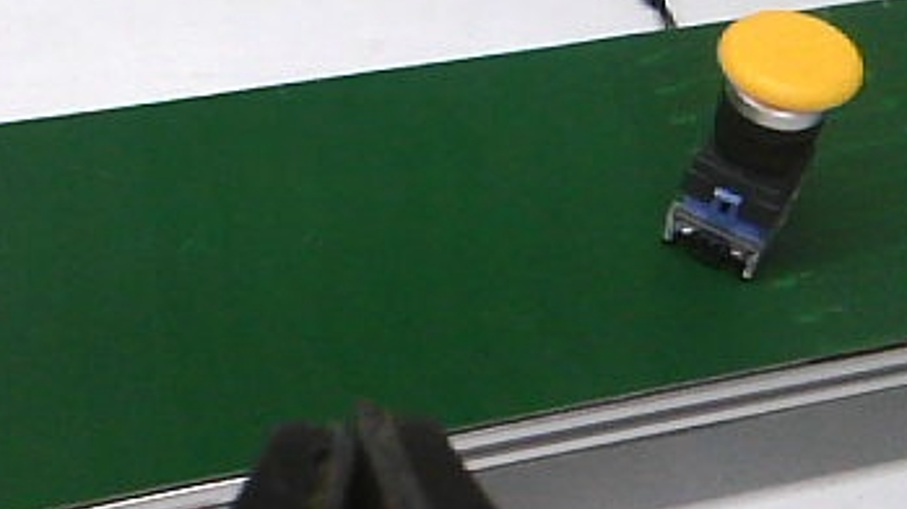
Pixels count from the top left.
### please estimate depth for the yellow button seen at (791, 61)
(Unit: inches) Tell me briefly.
The depth of the yellow button seen at (791, 61) is 13.4 in.

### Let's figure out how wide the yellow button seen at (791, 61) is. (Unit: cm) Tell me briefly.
The width across the yellow button seen at (791, 61) works out to 3.5 cm.

